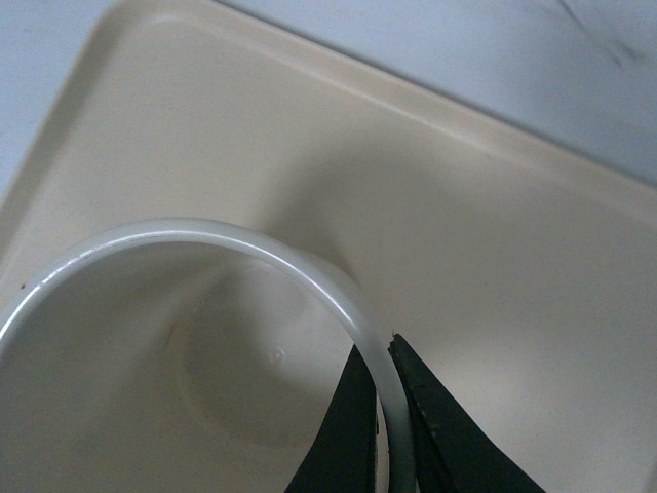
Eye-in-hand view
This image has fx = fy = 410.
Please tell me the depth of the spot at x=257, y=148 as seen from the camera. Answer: 7.1 in
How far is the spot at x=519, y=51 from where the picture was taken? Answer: 6.7 in
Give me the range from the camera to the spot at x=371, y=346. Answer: 3.1 in
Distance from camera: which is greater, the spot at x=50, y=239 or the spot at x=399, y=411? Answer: the spot at x=50, y=239
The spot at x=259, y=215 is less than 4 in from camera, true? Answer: no
